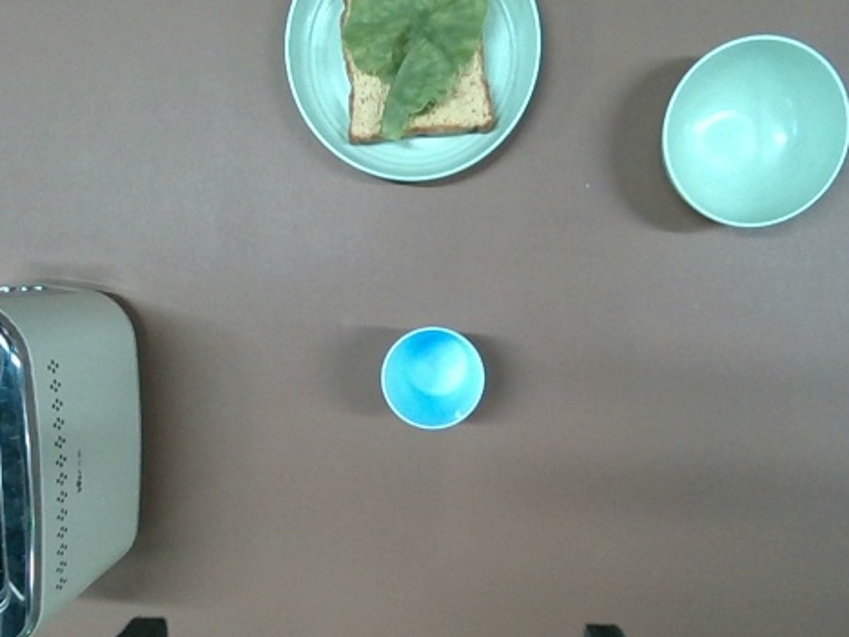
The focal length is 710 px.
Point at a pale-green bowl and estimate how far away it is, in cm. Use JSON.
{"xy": [755, 133], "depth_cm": 55.0}
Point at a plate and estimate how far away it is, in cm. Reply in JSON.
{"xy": [418, 160], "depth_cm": 57.2}
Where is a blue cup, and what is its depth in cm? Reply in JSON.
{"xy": [434, 369], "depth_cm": 60.1}
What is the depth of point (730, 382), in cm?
59.8
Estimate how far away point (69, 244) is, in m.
0.61
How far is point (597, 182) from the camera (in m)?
0.58
